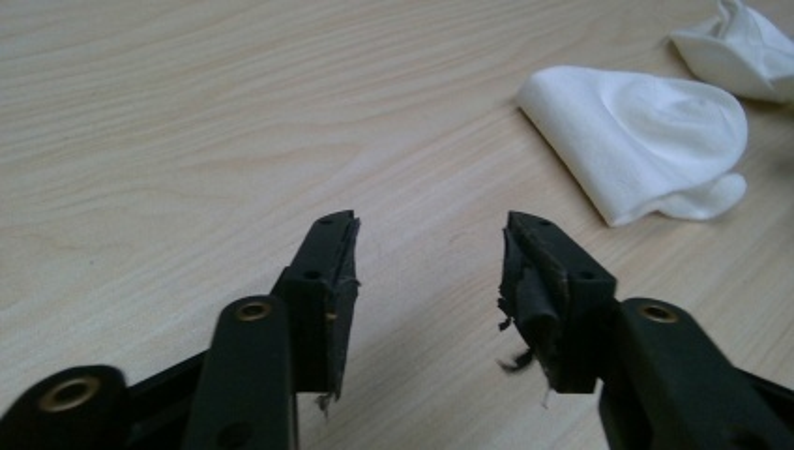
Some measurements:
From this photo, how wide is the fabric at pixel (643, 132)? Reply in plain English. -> In reality, the fabric at pixel (643, 132) is 0.084 m wide.
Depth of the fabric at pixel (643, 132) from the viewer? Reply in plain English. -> The depth at the fabric at pixel (643, 132) is 0.188 m.
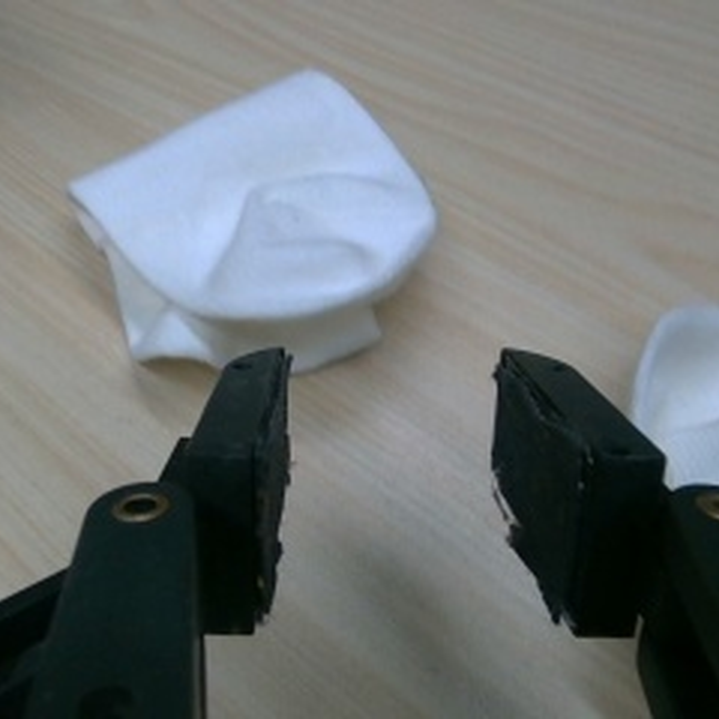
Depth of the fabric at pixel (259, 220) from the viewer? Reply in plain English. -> The depth at the fabric at pixel (259, 220) is 0.154 m.
